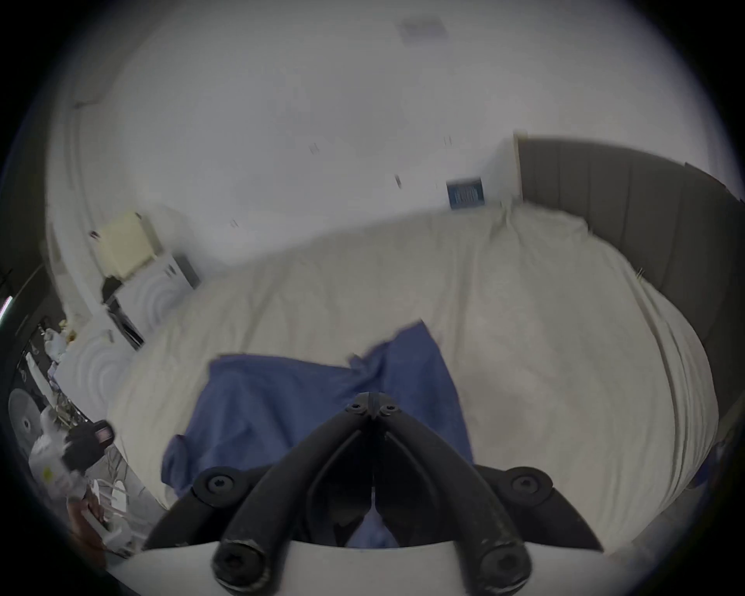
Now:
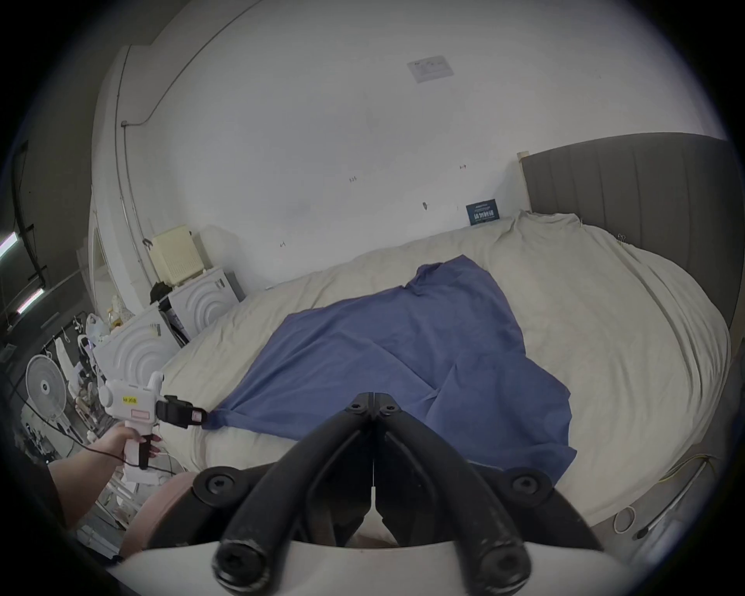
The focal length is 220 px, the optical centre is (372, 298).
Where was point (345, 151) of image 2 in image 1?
[305, 113]
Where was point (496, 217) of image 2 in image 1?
[481, 199]
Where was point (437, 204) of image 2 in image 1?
[412, 180]
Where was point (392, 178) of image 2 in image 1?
[360, 146]
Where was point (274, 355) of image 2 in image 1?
[215, 397]
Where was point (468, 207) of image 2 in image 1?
[449, 185]
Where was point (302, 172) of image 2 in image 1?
[254, 139]
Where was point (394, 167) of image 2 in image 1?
[363, 133]
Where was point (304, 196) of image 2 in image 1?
[255, 167]
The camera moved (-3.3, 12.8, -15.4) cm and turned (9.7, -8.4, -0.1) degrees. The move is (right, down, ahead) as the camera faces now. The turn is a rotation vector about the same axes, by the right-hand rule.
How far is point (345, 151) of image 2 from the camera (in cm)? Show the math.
Match in image 1: (305, 113)
Lens distortion: too large to triangulate
Depth ≈ 107.5 cm
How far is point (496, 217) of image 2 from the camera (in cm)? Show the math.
Match in image 1: (481, 199)
Lens distortion: too large to triangulate
Depth ≈ 105.2 cm
